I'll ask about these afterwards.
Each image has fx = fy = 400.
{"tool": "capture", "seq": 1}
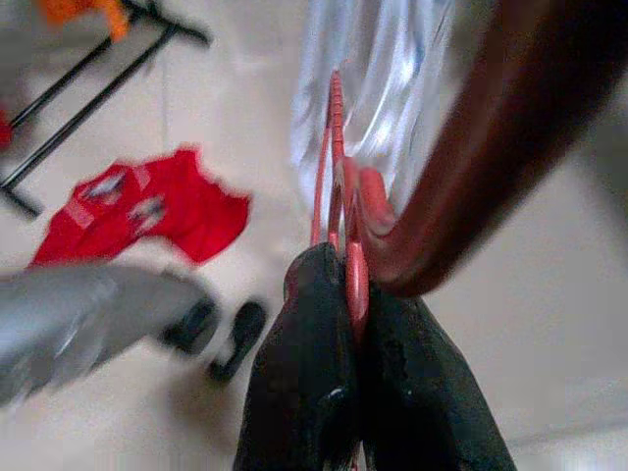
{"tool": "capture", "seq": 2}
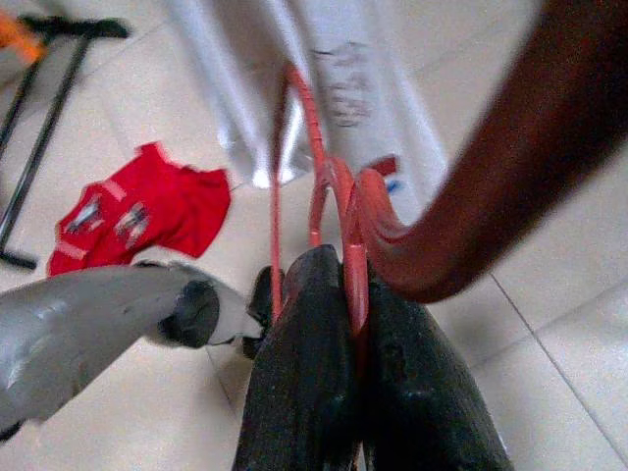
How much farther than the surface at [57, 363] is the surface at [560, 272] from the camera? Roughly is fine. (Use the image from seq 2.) Around 15 inches deeper.
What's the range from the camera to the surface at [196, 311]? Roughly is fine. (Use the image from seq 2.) The camera is 17 inches from the surface at [196, 311].
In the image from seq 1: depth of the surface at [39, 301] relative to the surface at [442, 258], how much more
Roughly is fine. The surface at [39, 301] is farther by 9 inches.
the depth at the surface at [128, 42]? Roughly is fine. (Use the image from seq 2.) Its depth is about 41 inches.
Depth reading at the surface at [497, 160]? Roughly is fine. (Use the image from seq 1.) Close to 2 inches.
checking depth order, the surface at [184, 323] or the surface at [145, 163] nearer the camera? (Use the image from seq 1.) Closer: the surface at [184, 323]
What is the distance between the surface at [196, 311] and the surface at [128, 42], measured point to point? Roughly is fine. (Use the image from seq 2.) About 36 inches, straight-line.
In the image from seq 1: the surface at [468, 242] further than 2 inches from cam Yes
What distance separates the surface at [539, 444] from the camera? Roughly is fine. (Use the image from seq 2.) It's 24 inches away.
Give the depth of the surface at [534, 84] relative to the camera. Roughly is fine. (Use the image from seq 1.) About 2 inches from the camera.
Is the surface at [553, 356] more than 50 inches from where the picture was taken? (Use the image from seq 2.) No
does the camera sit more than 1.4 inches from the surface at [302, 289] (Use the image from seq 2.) Yes
